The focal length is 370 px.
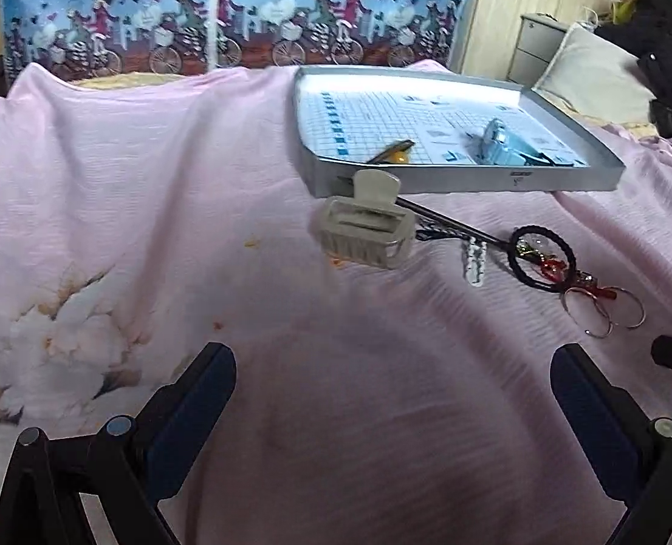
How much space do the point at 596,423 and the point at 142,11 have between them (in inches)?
45.67

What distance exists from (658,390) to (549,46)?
1.232 m

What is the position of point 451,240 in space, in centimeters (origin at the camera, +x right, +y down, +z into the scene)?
(8.3, -2.3, 25.9)

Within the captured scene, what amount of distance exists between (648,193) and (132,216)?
1.740 feet

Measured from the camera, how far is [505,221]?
0.281 meters

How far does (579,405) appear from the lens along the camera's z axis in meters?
0.078

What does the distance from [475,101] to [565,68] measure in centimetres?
50.8

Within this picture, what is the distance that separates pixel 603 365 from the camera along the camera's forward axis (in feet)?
0.580

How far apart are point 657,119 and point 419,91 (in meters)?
0.606

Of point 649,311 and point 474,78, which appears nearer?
point 649,311

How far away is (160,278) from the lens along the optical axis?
20.2 centimetres

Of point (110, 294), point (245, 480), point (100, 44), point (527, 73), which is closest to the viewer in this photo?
point (245, 480)

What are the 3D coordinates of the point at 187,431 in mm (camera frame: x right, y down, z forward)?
(-37, 39, 80)

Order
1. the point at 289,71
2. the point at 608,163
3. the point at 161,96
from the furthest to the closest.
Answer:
the point at 289,71
the point at 161,96
the point at 608,163

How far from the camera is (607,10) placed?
901mm

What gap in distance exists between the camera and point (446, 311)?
207 mm

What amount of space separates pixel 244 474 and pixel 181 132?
307 millimetres

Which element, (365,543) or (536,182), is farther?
(536,182)

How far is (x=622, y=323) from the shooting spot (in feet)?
0.661

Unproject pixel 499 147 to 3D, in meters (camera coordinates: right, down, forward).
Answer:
(0.152, -0.117, 0.310)

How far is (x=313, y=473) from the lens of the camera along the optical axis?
0.117m

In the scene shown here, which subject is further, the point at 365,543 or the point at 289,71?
the point at 289,71

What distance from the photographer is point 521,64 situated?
1.068m
